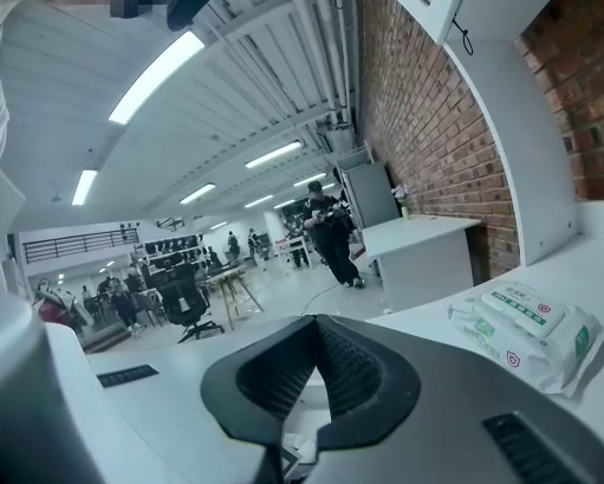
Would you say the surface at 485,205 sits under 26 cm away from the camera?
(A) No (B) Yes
A
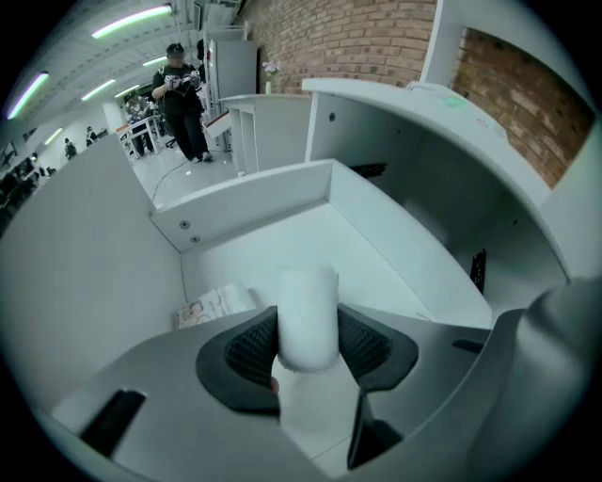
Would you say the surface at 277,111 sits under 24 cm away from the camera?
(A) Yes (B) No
B
